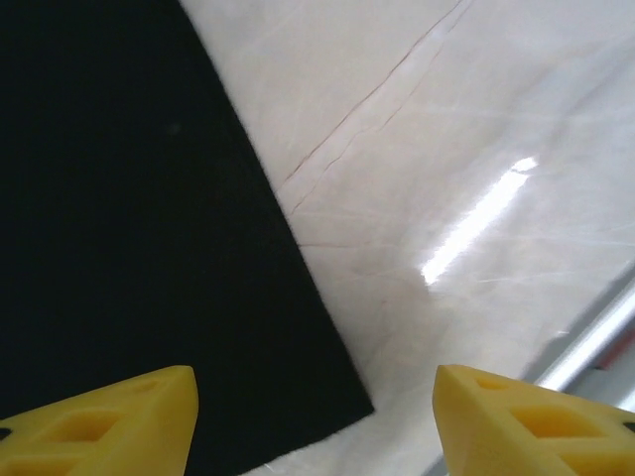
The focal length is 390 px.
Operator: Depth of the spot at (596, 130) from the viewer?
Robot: ~4.4 inches
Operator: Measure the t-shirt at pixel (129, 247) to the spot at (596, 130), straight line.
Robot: ~5.4 inches
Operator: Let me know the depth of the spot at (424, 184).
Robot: ~4.3 inches
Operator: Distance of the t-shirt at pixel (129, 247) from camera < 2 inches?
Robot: no
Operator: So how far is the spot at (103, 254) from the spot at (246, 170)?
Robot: ~1.8 inches
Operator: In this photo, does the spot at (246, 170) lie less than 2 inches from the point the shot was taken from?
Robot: no
